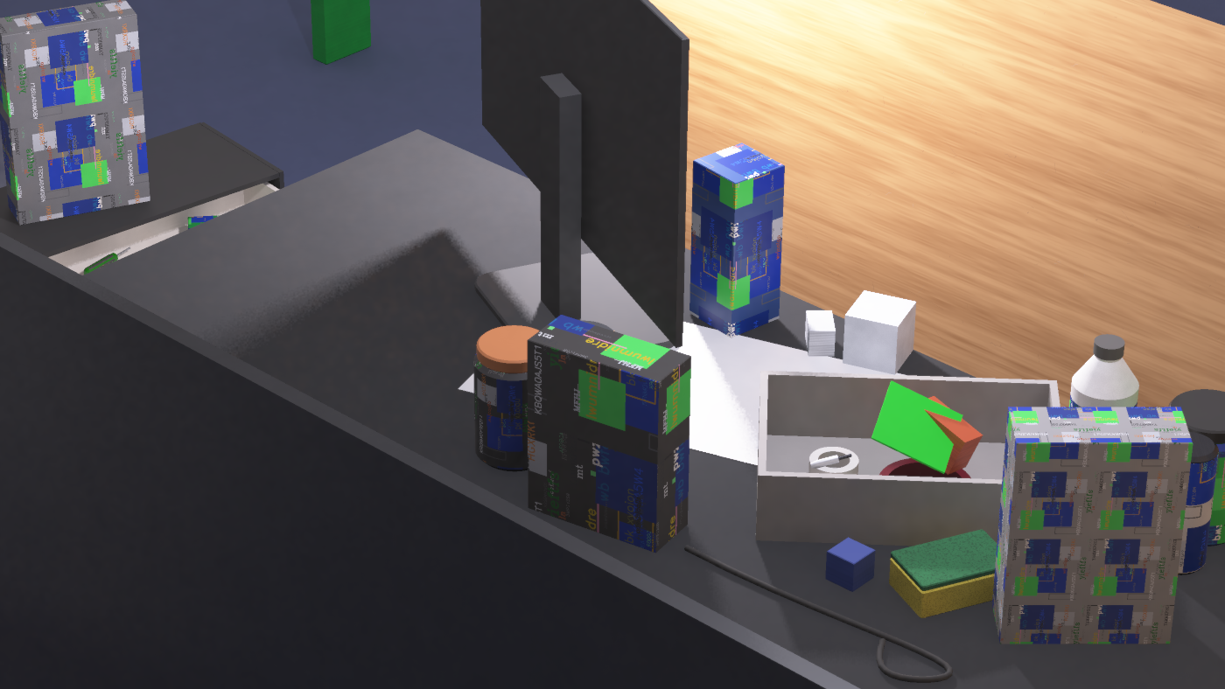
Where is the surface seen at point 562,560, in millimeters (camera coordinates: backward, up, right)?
(-2874, -194, -45)

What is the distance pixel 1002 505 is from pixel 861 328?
1.550ft

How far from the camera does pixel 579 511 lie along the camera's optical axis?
313.3cm

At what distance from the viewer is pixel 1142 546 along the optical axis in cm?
292.2

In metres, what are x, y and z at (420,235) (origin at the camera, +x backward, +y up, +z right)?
(-3.665, 0.125, -0.220)

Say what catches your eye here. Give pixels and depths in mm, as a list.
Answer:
- block [879, 332]: 3383 mm
- plug [828, 461]: 3191 mm

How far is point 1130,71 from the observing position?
356.0cm

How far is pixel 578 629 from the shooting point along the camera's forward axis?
289.4 centimetres

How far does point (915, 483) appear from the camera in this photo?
3.079m

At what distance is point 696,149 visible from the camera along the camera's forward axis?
161.42 inches

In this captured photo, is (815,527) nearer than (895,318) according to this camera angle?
Yes

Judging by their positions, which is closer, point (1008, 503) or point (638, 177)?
point (1008, 503)

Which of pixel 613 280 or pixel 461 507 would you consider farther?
pixel 613 280

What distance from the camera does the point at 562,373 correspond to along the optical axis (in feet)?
10.063

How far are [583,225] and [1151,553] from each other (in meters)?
0.788

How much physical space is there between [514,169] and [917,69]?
81.02 inches

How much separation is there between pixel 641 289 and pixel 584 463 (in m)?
0.263

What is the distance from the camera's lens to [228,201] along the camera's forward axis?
191.42 inches
